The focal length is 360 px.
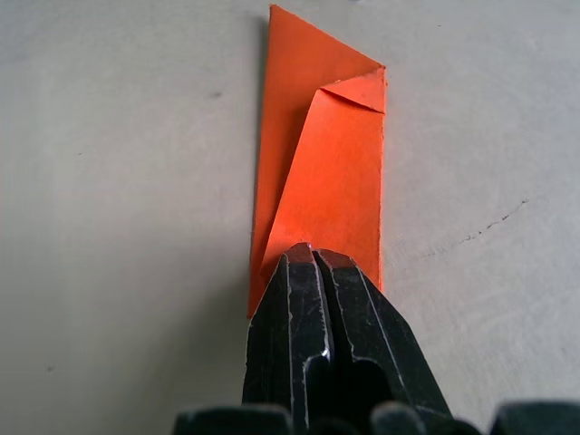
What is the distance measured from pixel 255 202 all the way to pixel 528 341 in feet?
0.292

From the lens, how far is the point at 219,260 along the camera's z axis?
0.103 m

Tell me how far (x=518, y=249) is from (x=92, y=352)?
126 millimetres

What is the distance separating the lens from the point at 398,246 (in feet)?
0.362

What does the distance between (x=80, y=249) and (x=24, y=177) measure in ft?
0.107

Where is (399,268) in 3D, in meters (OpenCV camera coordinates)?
(0.033, 0.016, 0.107)

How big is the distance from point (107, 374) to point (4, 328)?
0.029 m

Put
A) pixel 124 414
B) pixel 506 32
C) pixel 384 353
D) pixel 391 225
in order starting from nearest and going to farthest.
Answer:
pixel 384 353, pixel 124 414, pixel 391 225, pixel 506 32

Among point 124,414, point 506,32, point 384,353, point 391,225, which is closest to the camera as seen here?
point 384,353

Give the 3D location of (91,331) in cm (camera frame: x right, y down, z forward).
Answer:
(-5.1, 3.0, 9.0)

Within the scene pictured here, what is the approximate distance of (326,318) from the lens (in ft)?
0.220

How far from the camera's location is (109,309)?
3.66 inches

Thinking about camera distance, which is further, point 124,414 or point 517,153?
point 517,153

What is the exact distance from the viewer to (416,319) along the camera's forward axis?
100mm

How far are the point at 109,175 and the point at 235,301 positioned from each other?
58 mm

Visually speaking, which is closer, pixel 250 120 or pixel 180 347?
pixel 180 347

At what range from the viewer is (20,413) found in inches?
3.11

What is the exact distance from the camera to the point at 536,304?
104 mm

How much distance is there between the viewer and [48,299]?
92 mm

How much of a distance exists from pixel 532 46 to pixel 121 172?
0.171 m

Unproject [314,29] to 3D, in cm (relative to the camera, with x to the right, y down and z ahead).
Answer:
(1.0, -7.6, 14.5)

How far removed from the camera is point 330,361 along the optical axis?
6.1 cm

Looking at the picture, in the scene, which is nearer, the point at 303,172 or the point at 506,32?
the point at 303,172
